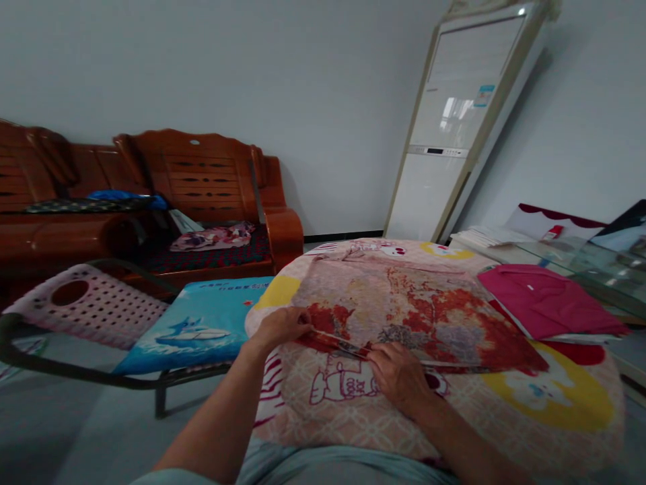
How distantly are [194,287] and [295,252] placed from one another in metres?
0.425

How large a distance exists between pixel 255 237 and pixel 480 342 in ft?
3.834

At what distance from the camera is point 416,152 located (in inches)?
52.40

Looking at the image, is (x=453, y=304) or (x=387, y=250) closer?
(x=453, y=304)

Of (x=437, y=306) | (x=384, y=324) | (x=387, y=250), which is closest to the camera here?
(x=384, y=324)

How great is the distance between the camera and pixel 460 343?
0.399 meters

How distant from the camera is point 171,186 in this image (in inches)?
50.41

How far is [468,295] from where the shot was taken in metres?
0.544

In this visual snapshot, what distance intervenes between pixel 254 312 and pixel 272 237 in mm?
510

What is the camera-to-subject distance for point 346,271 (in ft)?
2.177

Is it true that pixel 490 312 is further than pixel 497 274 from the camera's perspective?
No

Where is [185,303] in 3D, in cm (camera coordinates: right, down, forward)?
(-38.9, 23.5, 68.2)

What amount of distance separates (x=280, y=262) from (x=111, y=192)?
3.038ft

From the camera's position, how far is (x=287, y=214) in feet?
3.386

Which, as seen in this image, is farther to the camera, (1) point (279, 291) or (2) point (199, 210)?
(2) point (199, 210)

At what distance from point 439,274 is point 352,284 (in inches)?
11.88

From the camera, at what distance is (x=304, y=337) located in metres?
0.434

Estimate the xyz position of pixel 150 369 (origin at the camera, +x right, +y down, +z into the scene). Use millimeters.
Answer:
(-393, 391, 553)

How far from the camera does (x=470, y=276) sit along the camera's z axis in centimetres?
62.9

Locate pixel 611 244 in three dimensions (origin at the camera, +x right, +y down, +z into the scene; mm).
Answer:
(1378, 10, 792)

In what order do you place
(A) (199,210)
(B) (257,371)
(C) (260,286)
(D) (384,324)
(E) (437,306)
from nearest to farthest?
(B) (257,371)
(D) (384,324)
(E) (437,306)
(C) (260,286)
(A) (199,210)

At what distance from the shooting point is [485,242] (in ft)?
3.329

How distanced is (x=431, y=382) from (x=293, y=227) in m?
0.871
